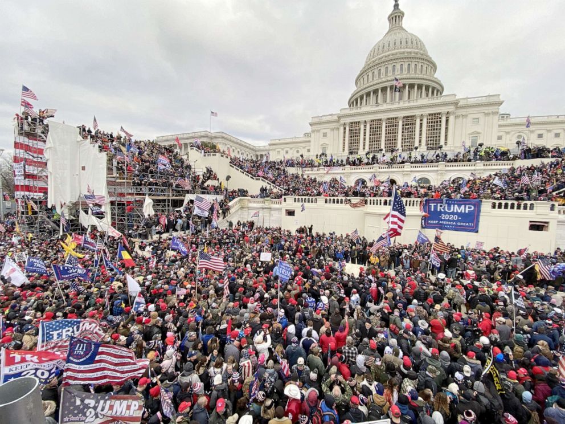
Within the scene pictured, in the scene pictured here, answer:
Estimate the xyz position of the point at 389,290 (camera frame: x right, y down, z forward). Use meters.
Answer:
(3.88, 2.87, 8.85)

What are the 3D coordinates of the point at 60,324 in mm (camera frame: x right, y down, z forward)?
(-4461, 2262, 4895)

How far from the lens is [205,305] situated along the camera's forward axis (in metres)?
7.75

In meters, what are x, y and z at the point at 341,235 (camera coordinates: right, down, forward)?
(4.83, 1.89, 19.95)

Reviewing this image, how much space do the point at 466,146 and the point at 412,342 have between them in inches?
1941

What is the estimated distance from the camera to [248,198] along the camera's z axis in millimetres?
26219

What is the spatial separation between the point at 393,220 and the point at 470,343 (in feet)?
18.8

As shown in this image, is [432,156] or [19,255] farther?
[432,156]

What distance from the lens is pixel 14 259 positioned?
12.4 m

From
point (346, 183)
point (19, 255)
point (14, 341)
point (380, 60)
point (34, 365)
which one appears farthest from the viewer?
point (380, 60)

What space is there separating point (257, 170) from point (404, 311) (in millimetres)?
31409

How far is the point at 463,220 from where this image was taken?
1689 centimetres

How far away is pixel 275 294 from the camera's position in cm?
863

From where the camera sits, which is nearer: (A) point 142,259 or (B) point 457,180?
(A) point 142,259

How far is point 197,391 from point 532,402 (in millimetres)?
5837

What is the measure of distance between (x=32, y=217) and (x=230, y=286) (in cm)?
2327

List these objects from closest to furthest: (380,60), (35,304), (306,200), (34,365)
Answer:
(34,365) → (35,304) → (306,200) → (380,60)

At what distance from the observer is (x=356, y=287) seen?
920 centimetres

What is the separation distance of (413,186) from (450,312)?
19.5 m

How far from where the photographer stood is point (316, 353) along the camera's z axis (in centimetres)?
529

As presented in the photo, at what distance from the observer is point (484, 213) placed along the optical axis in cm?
1655

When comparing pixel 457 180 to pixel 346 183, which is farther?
pixel 346 183

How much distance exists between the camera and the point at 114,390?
14.2ft
